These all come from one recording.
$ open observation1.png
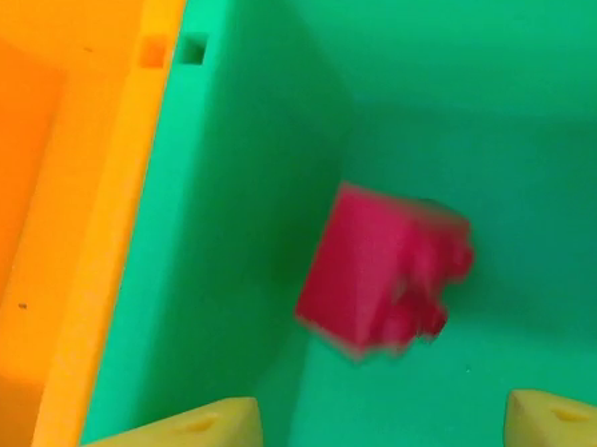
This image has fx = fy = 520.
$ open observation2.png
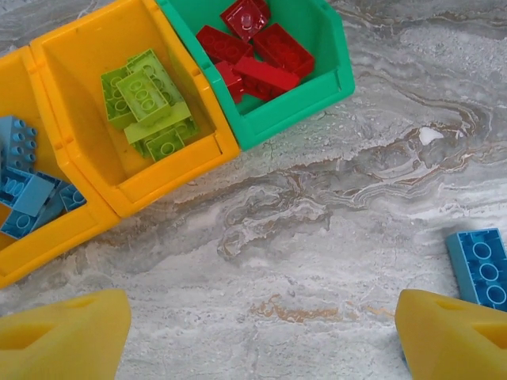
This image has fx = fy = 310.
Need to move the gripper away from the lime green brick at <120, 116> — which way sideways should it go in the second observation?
right
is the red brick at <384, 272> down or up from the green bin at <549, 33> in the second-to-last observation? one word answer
down
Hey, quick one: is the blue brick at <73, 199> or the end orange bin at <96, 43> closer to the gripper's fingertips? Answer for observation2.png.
blue brick
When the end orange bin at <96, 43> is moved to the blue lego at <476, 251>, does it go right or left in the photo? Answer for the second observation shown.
right
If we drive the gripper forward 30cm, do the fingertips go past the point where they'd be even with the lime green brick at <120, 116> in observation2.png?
Yes.
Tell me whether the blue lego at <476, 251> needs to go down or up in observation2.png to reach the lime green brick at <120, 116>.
up
